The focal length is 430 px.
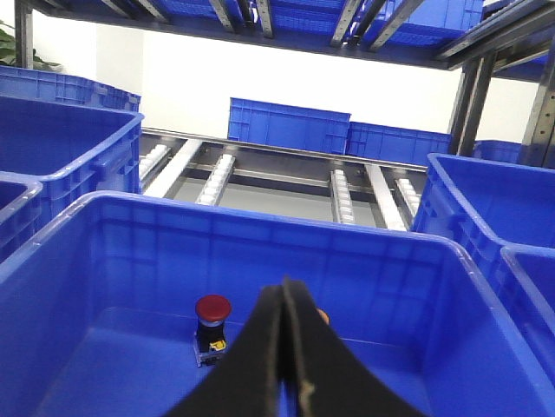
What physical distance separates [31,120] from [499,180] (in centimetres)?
87.2

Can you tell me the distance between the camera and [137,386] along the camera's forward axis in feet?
1.489

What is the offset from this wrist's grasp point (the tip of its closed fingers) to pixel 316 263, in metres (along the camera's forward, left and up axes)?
(0.387, -0.046, -0.045)

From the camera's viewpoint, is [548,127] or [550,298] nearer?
[550,298]

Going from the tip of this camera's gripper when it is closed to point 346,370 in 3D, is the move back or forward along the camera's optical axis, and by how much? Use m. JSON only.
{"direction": "back", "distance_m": 0.044}

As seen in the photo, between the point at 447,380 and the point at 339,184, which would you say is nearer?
the point at 447,380

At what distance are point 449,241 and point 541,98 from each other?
1.013 metres

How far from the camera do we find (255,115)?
1501mm

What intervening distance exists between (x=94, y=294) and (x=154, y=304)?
73mm

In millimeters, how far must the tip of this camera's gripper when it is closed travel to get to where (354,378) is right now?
47

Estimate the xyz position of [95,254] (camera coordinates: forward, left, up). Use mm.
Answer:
(501, 209, -65)

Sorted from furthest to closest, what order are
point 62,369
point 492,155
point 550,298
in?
point 492,155 > point 550,298 > point 62,369

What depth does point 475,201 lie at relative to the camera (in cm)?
81.2

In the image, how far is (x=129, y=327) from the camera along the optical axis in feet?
1.718

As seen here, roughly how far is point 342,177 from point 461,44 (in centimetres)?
101.0

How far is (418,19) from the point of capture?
5.566ft

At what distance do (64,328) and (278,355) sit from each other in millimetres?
441

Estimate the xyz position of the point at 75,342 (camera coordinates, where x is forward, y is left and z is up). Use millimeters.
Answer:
(480, 222, -160)

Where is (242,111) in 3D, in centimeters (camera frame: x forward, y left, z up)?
(149.9, 11.4, 30.5)

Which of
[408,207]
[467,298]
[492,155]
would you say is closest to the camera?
[467,298]

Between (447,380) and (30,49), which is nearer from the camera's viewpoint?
(447,380)

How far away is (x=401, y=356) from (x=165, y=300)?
0.997ft

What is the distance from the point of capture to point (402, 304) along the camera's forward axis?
521 millimetres

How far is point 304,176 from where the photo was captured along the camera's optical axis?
1.169 metres

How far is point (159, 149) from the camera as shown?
3.653 feet

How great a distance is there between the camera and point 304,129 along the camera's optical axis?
150.8 centimetres

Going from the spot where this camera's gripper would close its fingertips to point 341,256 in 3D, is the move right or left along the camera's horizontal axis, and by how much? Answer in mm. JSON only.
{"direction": "right", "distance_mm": 74}
